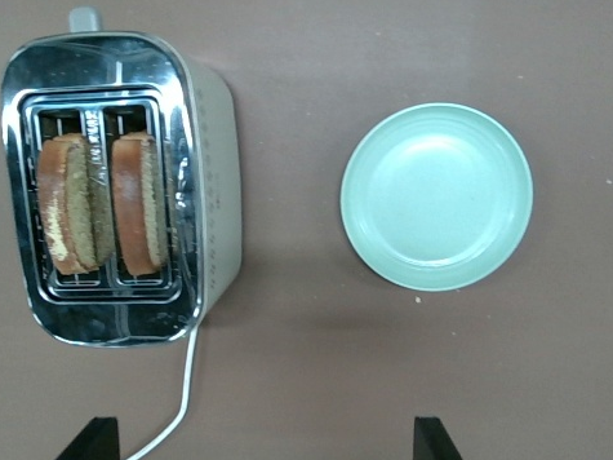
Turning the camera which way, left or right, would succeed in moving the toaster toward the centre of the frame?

left

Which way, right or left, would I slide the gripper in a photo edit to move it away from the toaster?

right

